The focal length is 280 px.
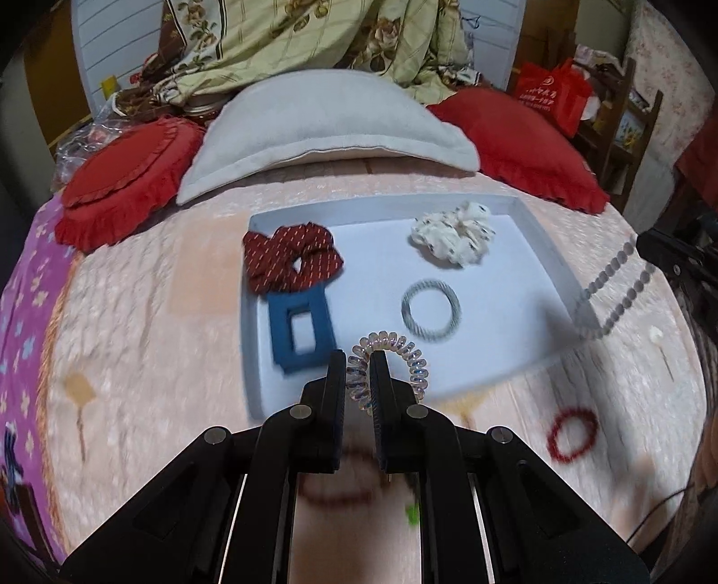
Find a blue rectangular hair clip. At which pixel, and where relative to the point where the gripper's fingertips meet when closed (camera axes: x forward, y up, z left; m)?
(304, 330), offset (0.100, 0.004, 0.043)

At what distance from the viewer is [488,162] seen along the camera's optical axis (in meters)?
0.388

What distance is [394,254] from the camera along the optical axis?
27.9 cm

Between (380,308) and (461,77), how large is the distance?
96.2 cm

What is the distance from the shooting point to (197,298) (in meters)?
0.242

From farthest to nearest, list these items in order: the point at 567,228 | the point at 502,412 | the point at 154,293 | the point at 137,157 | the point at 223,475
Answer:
the point at 567,228, the point at 137,157, the point at 154,293, the point at 502,412, the point at 223,475

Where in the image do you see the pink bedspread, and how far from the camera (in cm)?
(157, 358), 20.6 cm

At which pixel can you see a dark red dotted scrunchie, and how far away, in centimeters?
[292,260], 24.9 centimeters

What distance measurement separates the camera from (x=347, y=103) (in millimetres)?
303

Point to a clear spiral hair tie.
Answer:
(390, 363)

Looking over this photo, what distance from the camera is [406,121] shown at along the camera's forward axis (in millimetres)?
312

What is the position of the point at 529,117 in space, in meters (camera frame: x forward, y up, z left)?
(0.377, 0.344, -0.340)

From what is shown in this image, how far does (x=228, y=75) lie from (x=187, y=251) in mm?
589

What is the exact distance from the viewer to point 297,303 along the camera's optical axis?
0.218 metres

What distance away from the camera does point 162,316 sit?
0.230 m

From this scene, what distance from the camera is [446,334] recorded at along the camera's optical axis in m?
0.231

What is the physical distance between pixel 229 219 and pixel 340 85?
25.0 cm

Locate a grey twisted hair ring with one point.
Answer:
(430, 314)

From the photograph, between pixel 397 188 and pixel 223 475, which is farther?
pixel 397 188

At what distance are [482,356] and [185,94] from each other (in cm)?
83.0

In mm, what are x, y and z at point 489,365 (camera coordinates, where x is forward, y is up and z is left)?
(217, -62, -117)

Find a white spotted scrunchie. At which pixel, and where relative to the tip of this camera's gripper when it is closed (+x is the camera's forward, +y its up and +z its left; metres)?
(453, 237), offset (0.117, 0.089, -0.093)

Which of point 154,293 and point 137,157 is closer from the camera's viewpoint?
point 154,293
